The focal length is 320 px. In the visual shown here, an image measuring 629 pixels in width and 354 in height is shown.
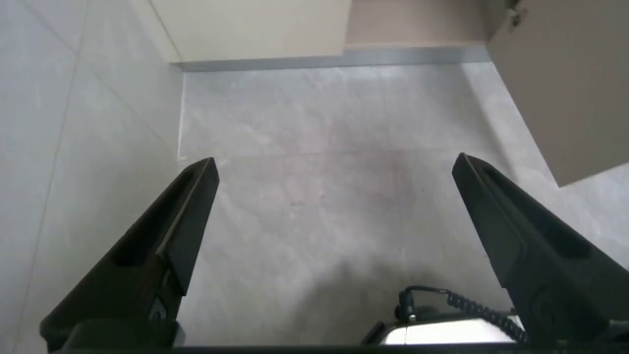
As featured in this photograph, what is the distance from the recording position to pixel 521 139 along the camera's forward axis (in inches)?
33.46

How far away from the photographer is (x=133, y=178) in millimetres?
598

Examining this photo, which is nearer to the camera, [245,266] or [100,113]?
[100,113]

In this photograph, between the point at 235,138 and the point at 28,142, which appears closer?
the point at 28,142

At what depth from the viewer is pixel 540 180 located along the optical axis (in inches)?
32.20

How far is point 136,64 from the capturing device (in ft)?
2.007

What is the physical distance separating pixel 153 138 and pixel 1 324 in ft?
1.391

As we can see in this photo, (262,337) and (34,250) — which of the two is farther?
(262,337)

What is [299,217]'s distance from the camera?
0.775 m

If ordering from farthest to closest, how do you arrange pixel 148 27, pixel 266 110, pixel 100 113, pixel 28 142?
pixel 266 110 → pixel 148 27 → pixel 100 113 → pixel 28 142

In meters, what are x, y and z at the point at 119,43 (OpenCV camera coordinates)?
(-0.341, -0.242, 0.555)

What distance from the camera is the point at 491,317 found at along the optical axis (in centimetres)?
47.5

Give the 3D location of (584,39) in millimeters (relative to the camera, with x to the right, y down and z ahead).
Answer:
(492, -257, 572)

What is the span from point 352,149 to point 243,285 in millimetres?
426

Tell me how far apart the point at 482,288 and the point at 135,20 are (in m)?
0.932

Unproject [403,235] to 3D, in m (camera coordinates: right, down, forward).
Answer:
(0.217, 0.130, 0.769)

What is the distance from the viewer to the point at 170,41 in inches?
28.38

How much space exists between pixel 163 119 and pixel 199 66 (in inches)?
8.67

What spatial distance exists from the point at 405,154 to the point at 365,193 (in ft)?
0.499

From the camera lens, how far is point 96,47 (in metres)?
0.493

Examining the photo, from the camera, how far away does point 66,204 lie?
430 millimetres

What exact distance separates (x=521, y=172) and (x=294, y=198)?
0.593 meters

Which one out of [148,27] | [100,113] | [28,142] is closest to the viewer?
[28,142]
